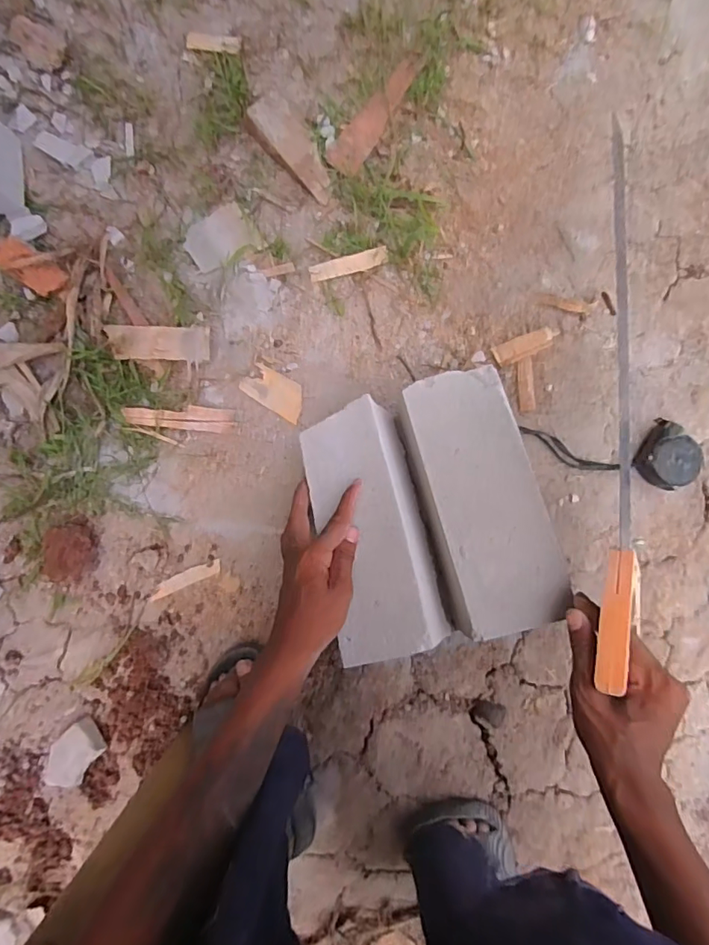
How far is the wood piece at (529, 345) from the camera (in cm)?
62.7
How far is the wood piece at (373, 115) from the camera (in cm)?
66.4
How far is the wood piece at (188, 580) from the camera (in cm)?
63.0
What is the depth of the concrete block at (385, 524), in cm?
54.1
